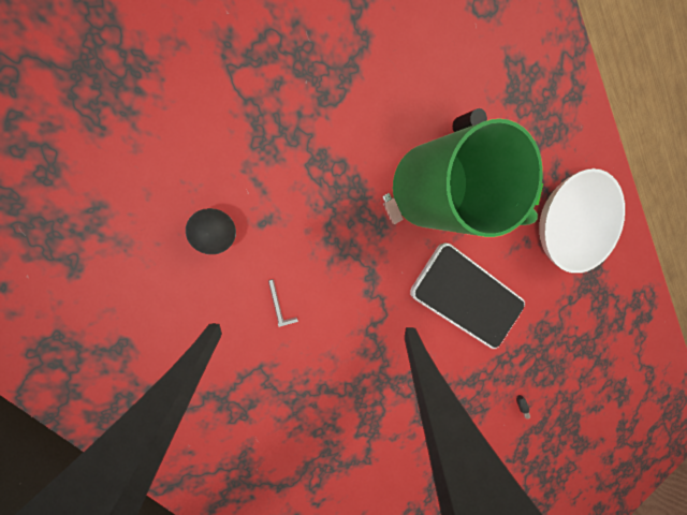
Which is farther out, the plug at (x=392, y=209) or the bowl at (x=582, y=220)?
a) the bowl
b) the plug
=> a
Compute the norm of the vector from the point at (x=27, y=44) to the plug at (x=392, y=209).
a) 31.5 centimetres
b) 68.3 centimetres
=> a
is the phone at (x=467, y=296) more distant from the lens than the ball at (x=210, y=231)
a) No
b) Yes
=> b
Range to the cap at (x=469, y=119)?
a) 17.6 centimetres
b) 28.5 centimetres
=> b
Am I right that the point at (x=478, y=68) is closer to the camera than the point at (x=27, y=44), or not?
a) Yes
b) No
=> b
Depth estimate for the mug at (x=478, y=180), please.
a) 30.5 centimetres
b) 15.8 centimetres
=> a
need distance the phone at (x=467, y=296) to the point at (x=476, y=72)
a) 24.5 centimetres
b) 41.3 centimetres
c) 69.8 centimetres
=> a
